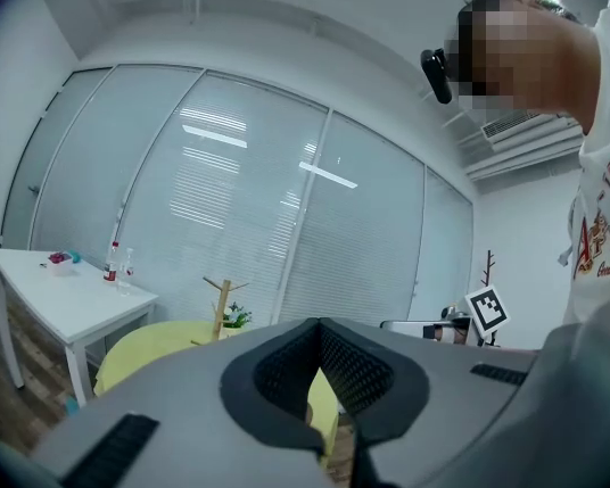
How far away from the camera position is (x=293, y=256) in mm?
1023

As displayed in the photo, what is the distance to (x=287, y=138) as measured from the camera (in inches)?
41.48

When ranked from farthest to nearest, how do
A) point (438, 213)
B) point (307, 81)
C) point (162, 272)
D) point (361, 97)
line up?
point (438, 213) → point (361, 97) → point (307, 81) → point (162, 272)

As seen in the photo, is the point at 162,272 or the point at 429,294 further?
the point at 429,294

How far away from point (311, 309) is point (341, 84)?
188.7 cm

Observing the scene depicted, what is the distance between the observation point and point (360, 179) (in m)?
1.17

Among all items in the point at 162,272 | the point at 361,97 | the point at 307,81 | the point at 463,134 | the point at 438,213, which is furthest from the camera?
the point at 463,134

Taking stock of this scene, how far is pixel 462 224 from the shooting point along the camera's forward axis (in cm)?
152.3

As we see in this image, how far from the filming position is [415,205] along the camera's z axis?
1.31 meters

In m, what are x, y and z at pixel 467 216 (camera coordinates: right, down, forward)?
(1.954, -0.313, 1.566)

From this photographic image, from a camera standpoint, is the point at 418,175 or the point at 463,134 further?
the point at 463,134

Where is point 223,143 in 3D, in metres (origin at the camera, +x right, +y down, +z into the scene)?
(-0.525, -0.630, 0.945)

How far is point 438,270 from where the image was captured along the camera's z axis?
1359 millimetres

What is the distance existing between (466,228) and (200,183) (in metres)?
2.60

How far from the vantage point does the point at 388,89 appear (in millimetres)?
1329

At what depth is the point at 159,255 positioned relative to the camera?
836mm

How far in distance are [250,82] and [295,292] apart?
5.160 feet

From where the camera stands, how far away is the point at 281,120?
1.05 m

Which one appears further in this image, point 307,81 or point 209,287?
point 307,81

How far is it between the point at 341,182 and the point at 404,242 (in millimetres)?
698

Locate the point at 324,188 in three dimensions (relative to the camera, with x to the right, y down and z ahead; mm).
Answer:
(131, -372, 1100)

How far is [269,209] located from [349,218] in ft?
1.76

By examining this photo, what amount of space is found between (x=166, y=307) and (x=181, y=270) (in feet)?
0.82
